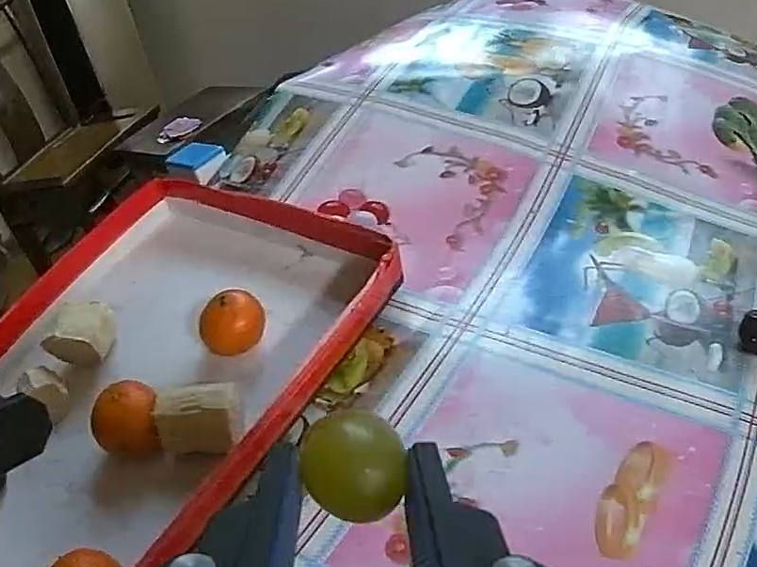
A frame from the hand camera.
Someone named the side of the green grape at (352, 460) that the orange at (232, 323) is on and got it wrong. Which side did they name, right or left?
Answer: Right
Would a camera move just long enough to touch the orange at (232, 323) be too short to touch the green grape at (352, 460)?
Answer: No
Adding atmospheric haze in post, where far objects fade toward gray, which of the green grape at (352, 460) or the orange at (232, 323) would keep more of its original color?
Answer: The green grape
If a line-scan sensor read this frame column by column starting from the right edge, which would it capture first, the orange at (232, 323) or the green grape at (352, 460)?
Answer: The green grape
